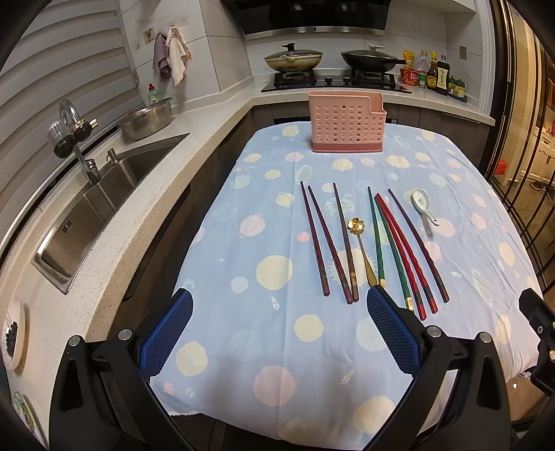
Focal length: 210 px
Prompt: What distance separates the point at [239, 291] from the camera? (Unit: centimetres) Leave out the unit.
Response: 27

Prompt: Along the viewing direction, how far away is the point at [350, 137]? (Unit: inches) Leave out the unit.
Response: 18

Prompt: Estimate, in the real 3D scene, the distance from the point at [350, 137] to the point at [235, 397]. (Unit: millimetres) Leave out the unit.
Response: 535

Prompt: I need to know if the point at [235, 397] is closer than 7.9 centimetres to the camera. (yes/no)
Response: No.

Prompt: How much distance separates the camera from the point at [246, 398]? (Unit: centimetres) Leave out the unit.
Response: 17

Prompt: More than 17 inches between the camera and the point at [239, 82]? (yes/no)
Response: Yes.

